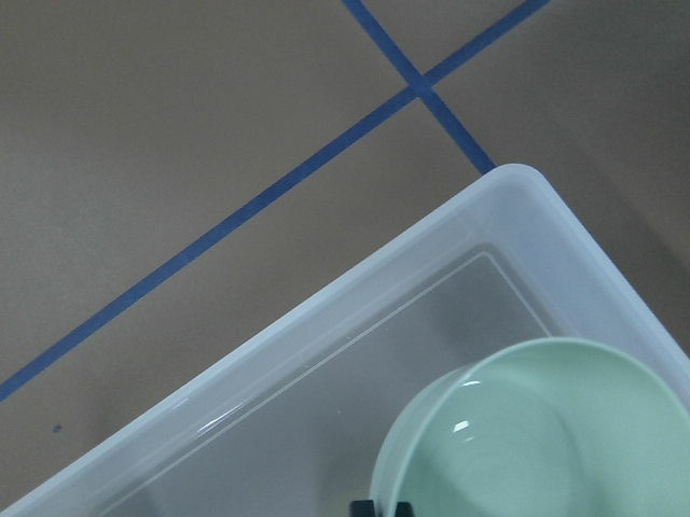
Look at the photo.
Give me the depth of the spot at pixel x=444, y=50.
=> 32.1 centimeters
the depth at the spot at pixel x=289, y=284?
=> 31.3 centimeters
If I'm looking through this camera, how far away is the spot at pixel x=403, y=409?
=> 28.5 centimeters
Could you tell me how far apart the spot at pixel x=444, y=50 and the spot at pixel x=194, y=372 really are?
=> 25.9 centimeters
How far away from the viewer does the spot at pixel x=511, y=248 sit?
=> 28.5 centimeters
